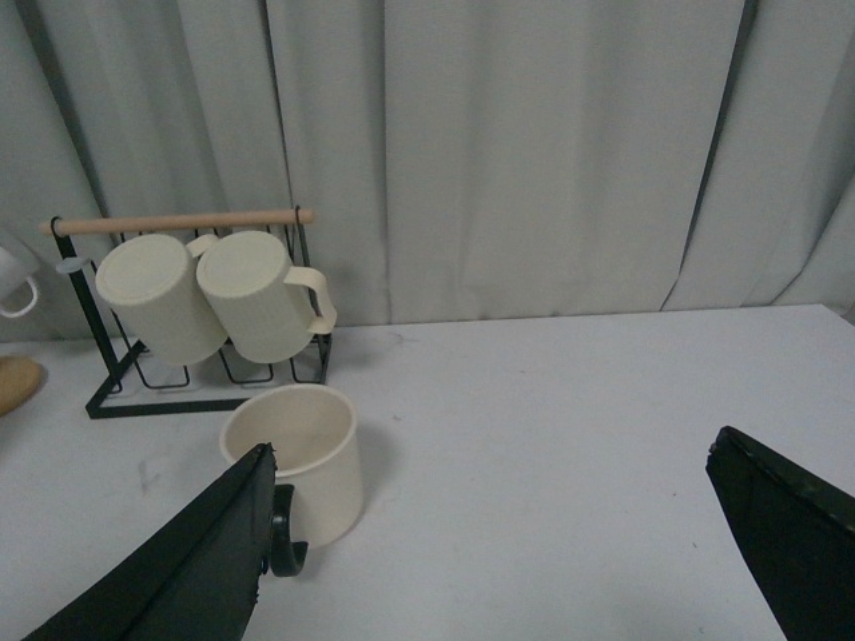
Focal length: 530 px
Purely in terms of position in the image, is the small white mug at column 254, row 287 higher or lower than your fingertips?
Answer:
The small white mug at column 254, row 287 is higher in the image.
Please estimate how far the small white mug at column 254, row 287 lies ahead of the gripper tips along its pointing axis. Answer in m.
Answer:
0.303 m in the pointing direction.
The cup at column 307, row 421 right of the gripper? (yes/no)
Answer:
no
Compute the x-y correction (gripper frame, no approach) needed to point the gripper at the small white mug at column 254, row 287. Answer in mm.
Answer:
Shift 146 mm to the left and 114 mm down.
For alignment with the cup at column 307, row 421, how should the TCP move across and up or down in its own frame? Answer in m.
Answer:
The in-plane displacement from the gripper axis to the cup at column 307, row 421 amounts to 0.107 m to the left and 0.213 m down.
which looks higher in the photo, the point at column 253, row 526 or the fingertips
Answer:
In the photo, the fingertips appear higher than the point at column 253, row 526.
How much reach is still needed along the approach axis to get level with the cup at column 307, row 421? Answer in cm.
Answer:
That'd be 25.9 cm.
